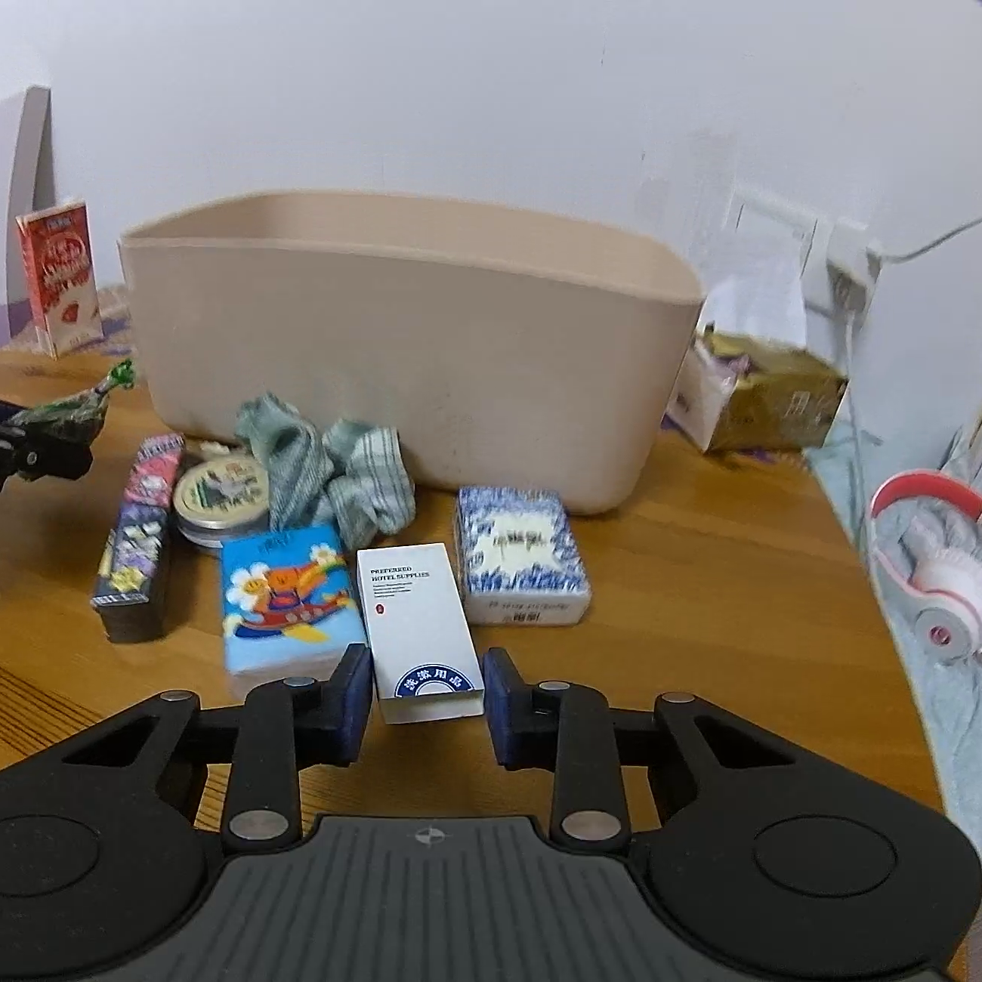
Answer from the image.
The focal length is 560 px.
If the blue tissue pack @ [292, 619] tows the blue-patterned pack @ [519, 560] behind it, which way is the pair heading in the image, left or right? left
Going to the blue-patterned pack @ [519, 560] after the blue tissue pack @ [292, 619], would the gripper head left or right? right
